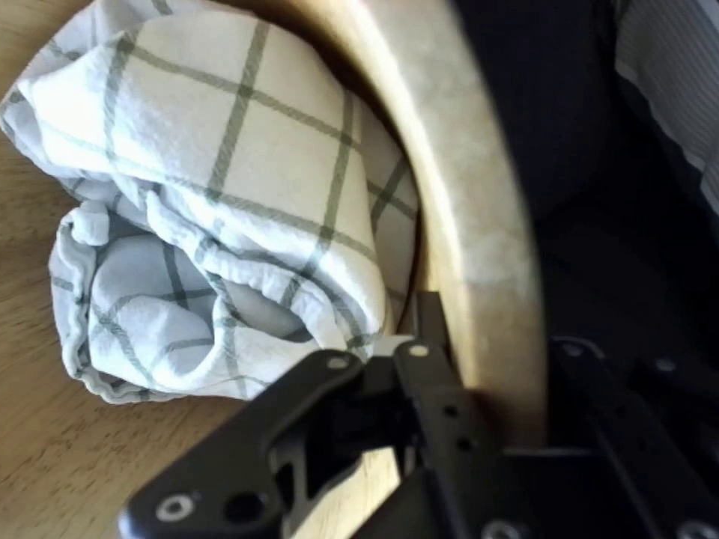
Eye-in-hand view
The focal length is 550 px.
1. Please compare the point at (524, 506) and the checked white cloth at (197, 126) and say which is nearer to the camera.
The point at (524, 506)
2. what is distance of the point at (236, 203) to the camera
(in inches)
6.4 inches
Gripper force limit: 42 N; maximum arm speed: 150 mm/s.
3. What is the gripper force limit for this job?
The gripper force limit is 42 N.
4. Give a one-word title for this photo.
Towel
5. Camera distance of the point at (525, 348) in inches?
4.7 inches
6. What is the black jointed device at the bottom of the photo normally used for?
Gripping and picking up objects
7. depth from camera for the point at (597, 279)
(in inches)
20.0 inches
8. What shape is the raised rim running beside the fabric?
A curved arc
